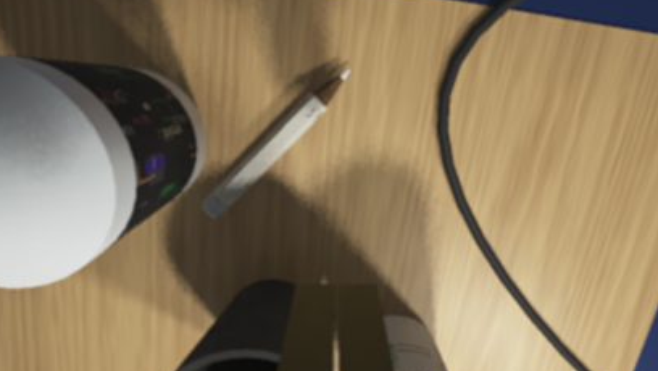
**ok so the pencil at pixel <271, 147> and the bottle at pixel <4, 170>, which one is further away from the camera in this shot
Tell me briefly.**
The pencil is the farther one.

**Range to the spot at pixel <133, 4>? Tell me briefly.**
The spot at pixel <133, 4> sits about 18.7 centimeters away.

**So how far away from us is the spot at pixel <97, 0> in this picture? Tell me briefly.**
I'd estimate 18.7 centimeters.

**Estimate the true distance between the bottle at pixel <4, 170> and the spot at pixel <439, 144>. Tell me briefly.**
Looks like 15.9 centimeters.

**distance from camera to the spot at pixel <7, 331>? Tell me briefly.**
Approximately 22.0 centimeters.

